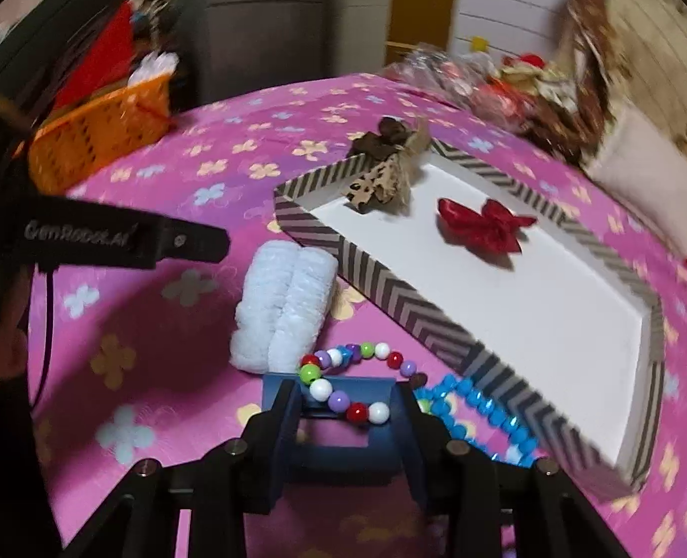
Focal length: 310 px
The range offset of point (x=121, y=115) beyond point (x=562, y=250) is 7.8cm.
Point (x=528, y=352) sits 18.0cm from the camera.
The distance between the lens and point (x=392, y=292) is 17.7cm.
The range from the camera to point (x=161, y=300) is 19.5cm.
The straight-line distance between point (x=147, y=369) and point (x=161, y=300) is 5.6cm.
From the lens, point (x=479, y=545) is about 3.5cm away.
